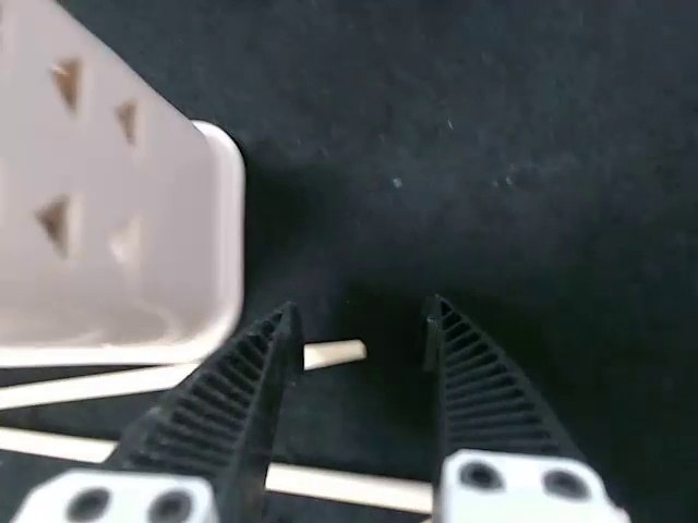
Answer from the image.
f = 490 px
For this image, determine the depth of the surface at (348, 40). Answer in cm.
15.9 centimetres.
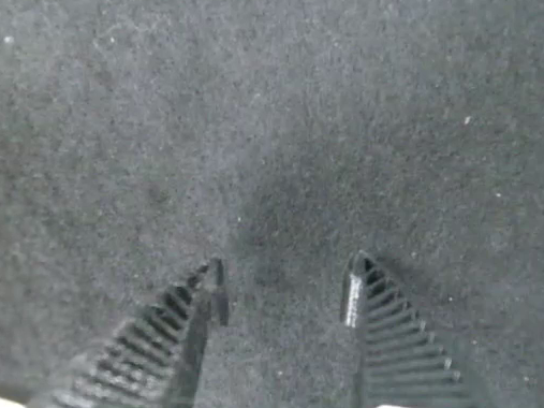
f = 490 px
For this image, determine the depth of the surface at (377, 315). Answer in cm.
10.3 centimetres.
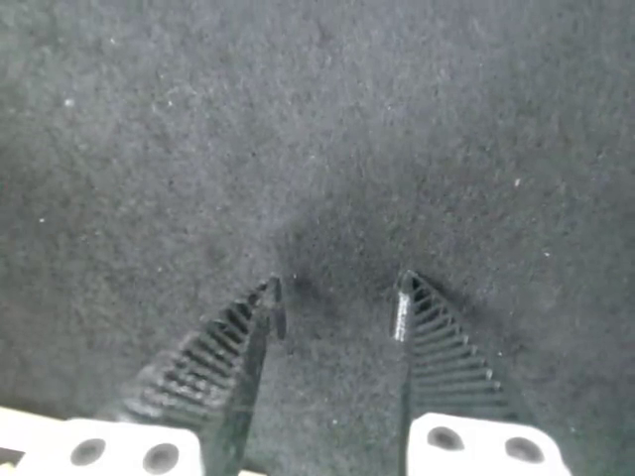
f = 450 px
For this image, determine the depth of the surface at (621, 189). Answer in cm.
11.3 centimetres.
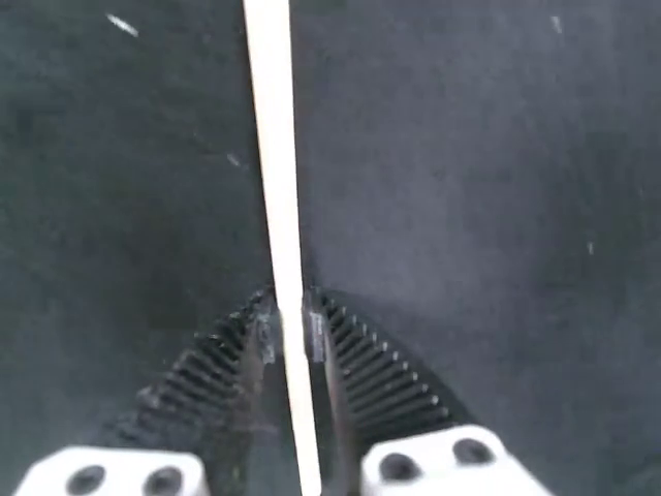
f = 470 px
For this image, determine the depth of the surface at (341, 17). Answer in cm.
8.9 centimetres.
